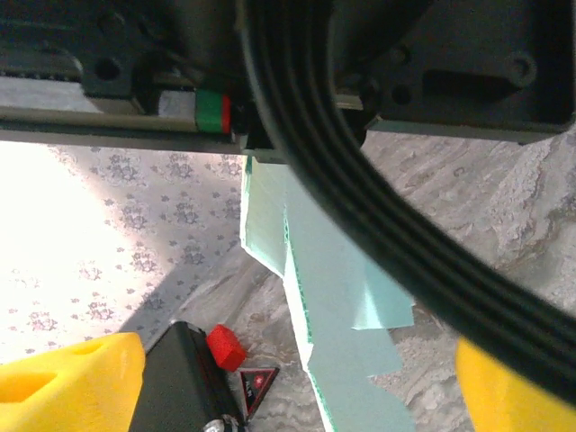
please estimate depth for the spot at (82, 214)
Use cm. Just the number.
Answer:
54.9
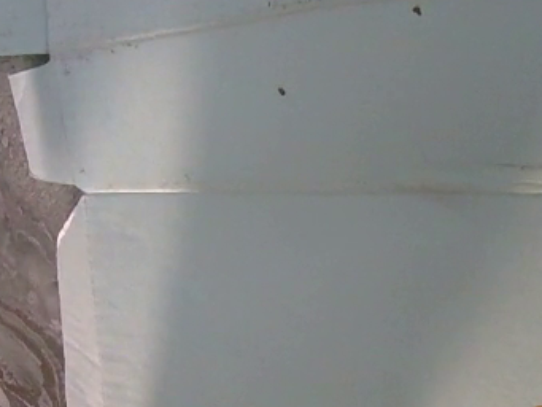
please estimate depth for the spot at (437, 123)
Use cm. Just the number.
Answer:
13.6
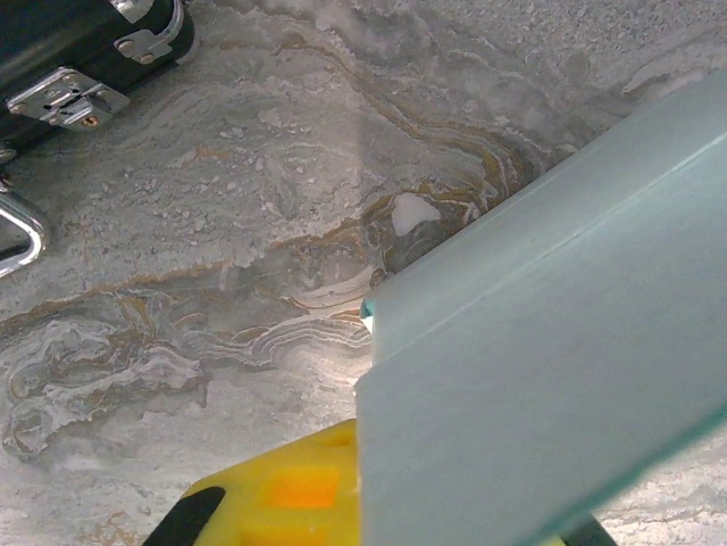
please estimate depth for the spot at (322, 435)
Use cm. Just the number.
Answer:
8.1
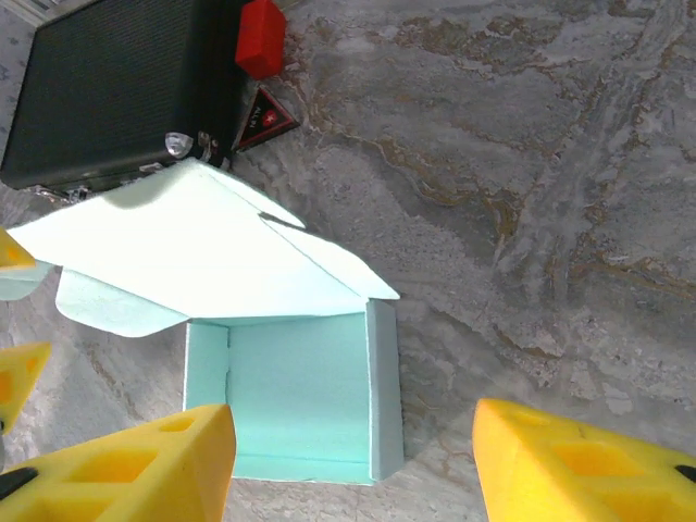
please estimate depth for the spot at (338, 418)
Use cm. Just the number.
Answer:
29.1
